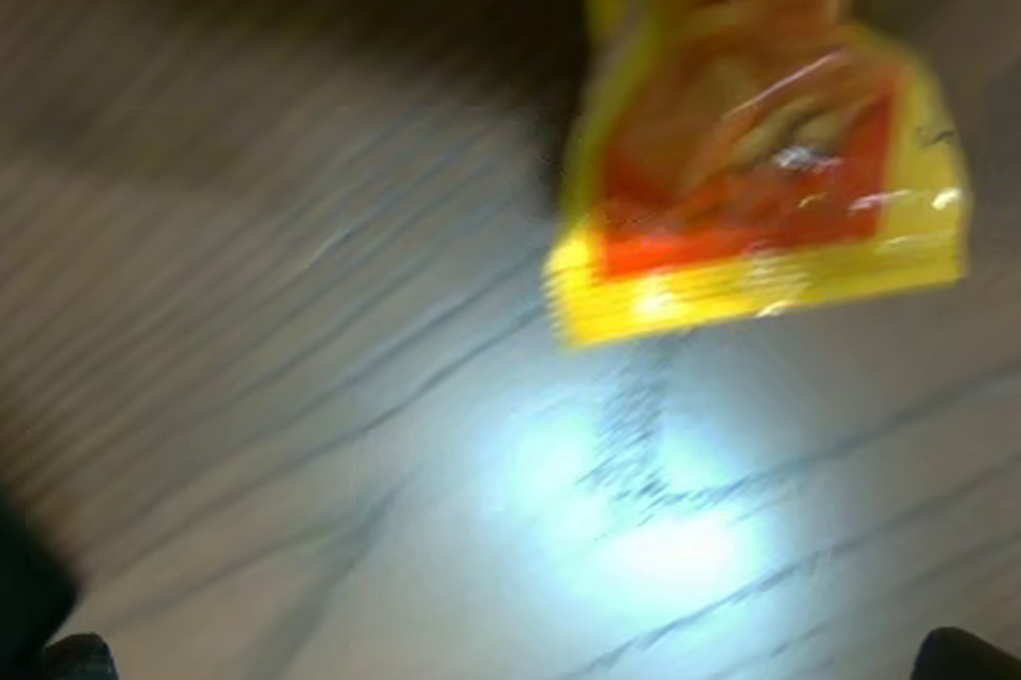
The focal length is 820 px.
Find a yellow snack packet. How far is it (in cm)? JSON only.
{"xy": [767, 198], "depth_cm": 12.1}
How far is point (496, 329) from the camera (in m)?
0.162
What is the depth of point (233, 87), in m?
0.147
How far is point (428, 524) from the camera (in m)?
0.179
